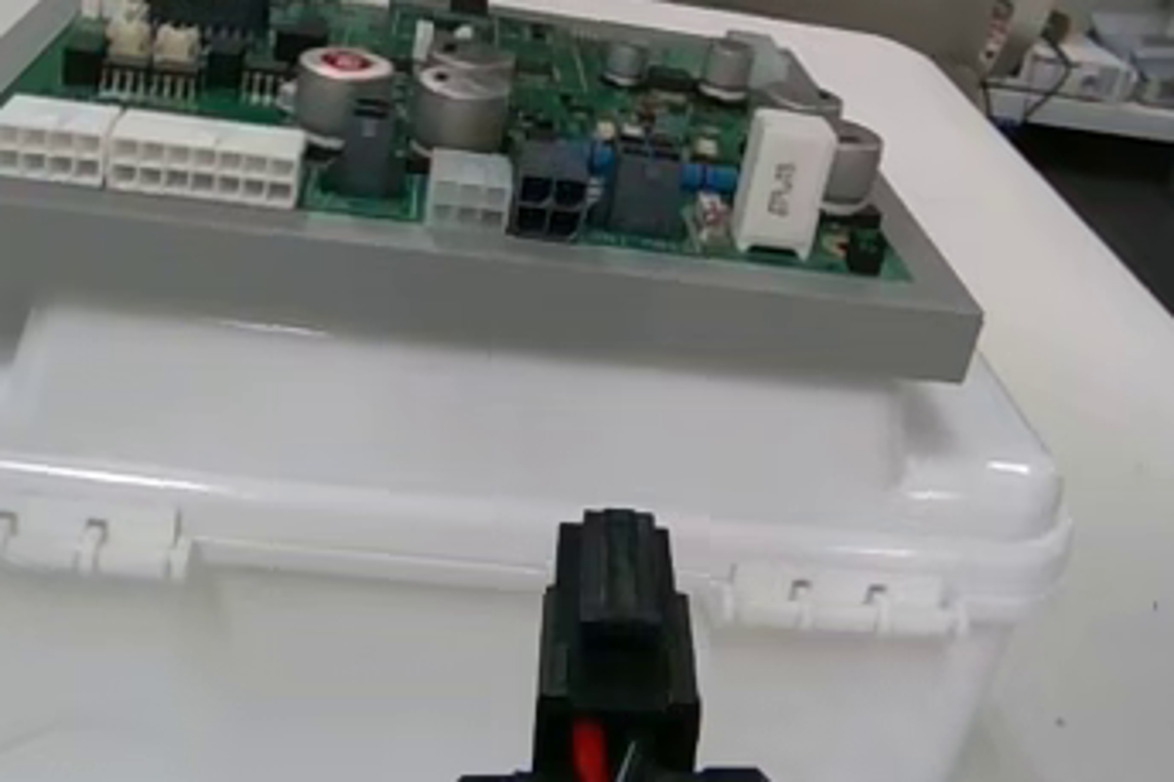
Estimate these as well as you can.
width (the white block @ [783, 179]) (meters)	0.016
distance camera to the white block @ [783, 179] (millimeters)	249
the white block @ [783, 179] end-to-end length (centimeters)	2.6
